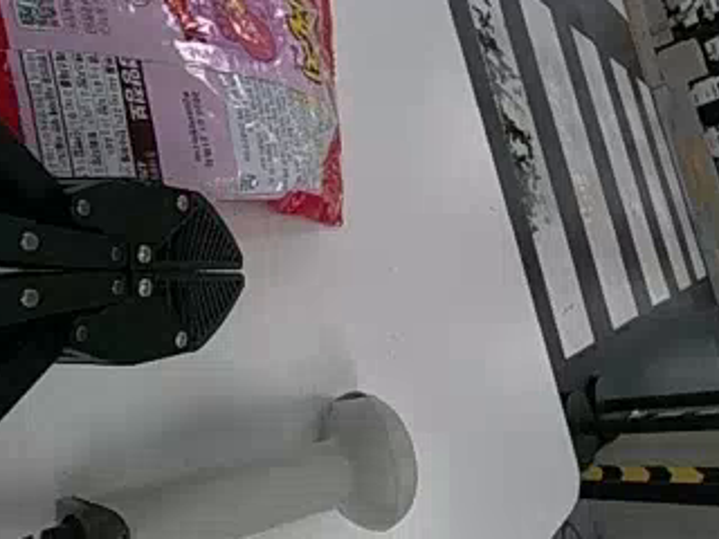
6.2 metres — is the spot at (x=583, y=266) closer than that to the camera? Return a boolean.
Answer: true
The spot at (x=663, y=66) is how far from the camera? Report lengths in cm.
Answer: 542.5 centimetres
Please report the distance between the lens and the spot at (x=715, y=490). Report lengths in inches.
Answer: 42.3 inches
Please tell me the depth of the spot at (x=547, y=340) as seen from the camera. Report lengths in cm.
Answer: 213.5 centimetres
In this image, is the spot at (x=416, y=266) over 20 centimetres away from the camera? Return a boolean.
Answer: true
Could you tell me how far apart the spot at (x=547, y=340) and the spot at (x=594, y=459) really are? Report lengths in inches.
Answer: 22.1 inches
